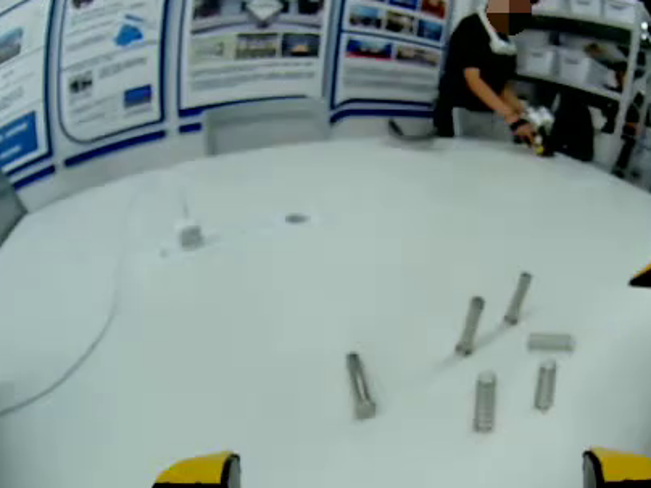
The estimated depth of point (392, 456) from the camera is 0.194m.
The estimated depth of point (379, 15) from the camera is 2.057m.
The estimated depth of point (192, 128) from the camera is 1.926m.
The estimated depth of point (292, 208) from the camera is 0.582m.
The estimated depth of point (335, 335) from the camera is 0.306m.
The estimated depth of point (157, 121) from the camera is 1.798m.
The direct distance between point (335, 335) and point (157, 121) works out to 2.006m.
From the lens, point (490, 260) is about 0.426m away.
